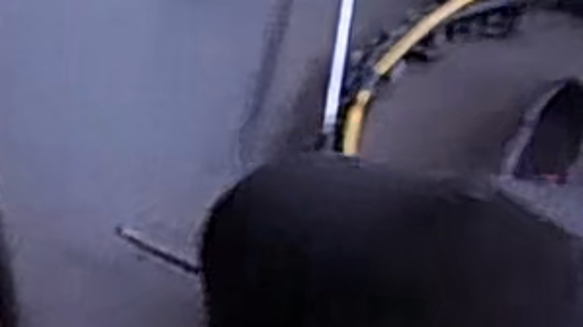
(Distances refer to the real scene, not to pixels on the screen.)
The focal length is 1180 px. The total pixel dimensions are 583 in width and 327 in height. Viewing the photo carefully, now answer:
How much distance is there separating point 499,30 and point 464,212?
38.4 cm

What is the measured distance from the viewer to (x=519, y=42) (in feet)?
3.096

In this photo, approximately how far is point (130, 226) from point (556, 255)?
38.8 centimetres

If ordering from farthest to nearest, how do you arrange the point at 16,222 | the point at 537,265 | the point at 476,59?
1. the point at 476,59
2. the point at 16,222
3. the point at 537,265

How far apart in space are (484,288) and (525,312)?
0.023 meters

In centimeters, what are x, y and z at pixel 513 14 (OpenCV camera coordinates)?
(17.8, -11.9, 95.4)

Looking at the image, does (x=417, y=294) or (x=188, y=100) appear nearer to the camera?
(x=417, y=294)

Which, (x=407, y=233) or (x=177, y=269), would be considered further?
(x=177, y=269)

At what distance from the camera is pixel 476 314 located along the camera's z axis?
0.571 meters

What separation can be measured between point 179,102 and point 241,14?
9.3cm

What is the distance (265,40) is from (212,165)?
0.114m

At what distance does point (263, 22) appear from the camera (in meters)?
0.947

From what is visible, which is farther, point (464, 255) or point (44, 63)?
point (44, 63)

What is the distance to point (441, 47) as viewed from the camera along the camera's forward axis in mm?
940

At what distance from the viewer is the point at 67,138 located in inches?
34.97

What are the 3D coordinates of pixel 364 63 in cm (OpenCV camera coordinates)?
(5.7, -7.8, 92.9)

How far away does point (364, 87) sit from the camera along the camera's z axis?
92.0cm

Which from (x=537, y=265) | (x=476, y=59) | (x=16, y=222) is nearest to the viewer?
(x=537, y=265)

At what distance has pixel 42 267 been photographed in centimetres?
84.2

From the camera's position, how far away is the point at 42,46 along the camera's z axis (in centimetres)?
91.0

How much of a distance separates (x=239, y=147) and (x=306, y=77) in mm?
81

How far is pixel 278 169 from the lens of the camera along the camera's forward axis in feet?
2.248

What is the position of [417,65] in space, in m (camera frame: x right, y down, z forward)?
(0.099, -0.077, 0.933)
